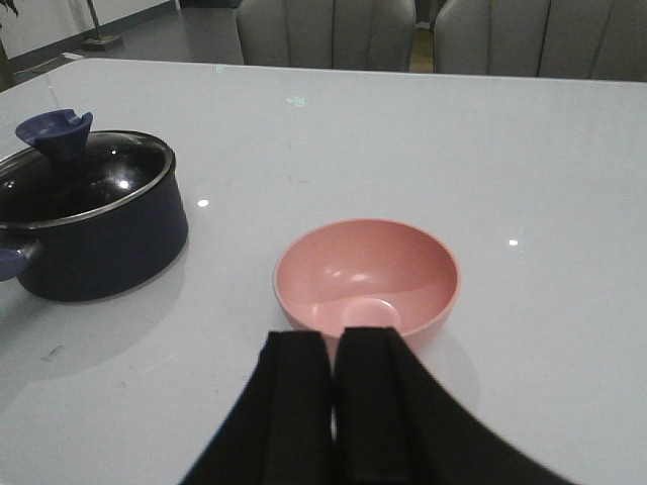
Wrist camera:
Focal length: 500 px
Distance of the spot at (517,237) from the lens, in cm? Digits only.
47.5
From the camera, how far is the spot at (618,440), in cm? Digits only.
30.5
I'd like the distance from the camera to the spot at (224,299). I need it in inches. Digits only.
17.0
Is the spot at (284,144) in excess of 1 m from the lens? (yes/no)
no
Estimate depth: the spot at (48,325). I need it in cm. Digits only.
41.9
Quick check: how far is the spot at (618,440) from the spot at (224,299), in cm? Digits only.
30.0
